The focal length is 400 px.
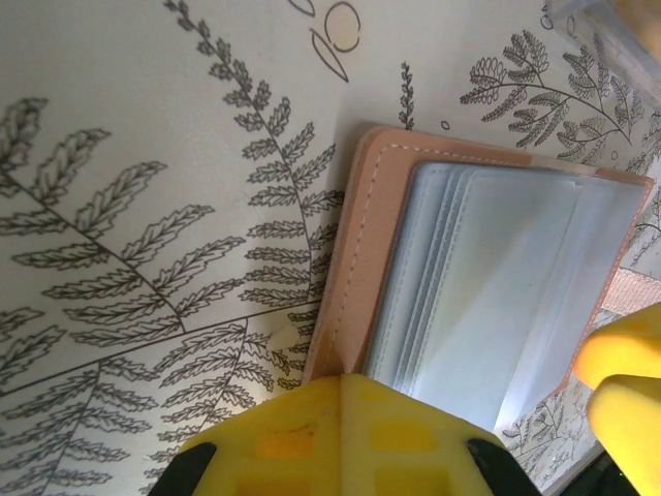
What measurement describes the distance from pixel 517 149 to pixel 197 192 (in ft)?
0.287

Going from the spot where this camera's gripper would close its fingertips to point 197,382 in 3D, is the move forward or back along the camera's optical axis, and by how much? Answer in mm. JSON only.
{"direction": "back", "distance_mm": 20}

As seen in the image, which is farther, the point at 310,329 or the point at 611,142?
the point at 611,142

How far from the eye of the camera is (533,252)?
112 millimetres

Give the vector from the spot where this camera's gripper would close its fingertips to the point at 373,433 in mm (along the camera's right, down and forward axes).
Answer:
(5, -2, -23)

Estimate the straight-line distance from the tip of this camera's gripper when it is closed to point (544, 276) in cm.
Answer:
7.5

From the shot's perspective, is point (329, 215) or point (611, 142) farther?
point (611, 142)

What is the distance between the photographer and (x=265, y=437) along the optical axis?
70mm

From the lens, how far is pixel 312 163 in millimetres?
71

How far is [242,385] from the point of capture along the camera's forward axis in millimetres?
80

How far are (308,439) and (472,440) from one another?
2.7cm

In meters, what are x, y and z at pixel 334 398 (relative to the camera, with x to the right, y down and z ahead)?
(0.000, 0.029, 0.079)

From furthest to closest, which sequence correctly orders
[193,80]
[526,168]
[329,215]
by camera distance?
[526,168] → [329,215] → [193,80]

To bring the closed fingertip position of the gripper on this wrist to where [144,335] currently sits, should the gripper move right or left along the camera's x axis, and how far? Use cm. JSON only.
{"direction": "left", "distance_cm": 3.2}

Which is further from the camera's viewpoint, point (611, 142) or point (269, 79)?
point (611, 142)

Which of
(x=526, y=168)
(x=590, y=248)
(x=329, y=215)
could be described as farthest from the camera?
(x=590, y=248)

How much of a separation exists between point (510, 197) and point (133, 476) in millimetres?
97

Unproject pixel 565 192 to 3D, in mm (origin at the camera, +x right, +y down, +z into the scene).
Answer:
(65, -16, 111)

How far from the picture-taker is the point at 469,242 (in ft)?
0.297

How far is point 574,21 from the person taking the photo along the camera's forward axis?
0.331 feet

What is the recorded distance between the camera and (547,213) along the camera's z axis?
0.357 ft

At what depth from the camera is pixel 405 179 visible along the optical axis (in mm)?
78

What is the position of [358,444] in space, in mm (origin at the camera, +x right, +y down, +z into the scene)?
(4, 31, 63)

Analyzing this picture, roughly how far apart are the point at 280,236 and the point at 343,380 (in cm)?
3.6

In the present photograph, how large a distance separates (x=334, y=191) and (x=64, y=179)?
0.043 meters

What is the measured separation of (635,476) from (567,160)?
0.291 feet

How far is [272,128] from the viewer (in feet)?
0.211
